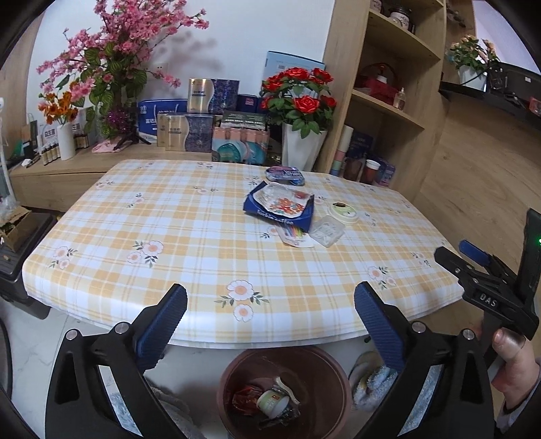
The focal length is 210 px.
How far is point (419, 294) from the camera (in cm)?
33.9
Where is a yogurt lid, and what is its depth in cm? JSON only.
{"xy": [342, 212], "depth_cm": 51.3}
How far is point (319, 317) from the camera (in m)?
0.281
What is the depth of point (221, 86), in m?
0.702
